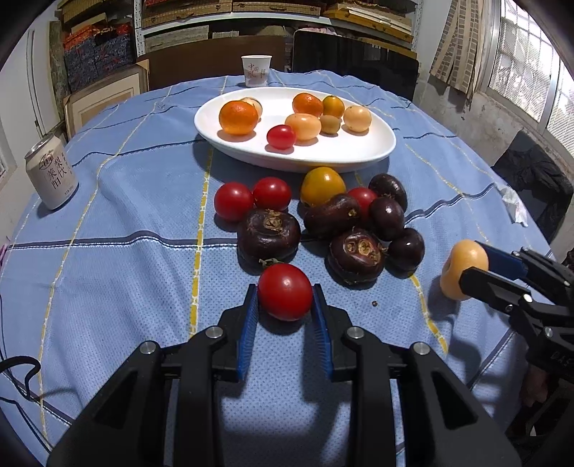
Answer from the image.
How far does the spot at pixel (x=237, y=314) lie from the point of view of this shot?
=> 4 in
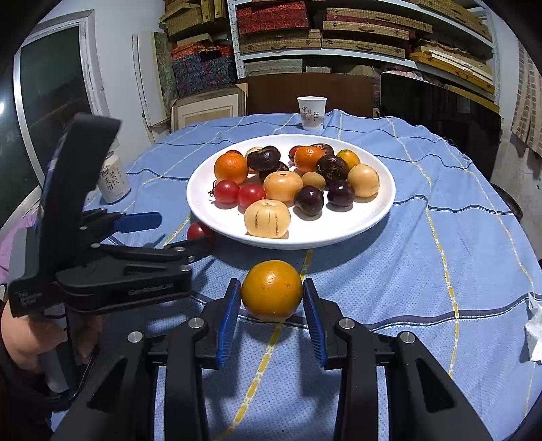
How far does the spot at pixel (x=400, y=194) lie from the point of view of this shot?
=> 10 in
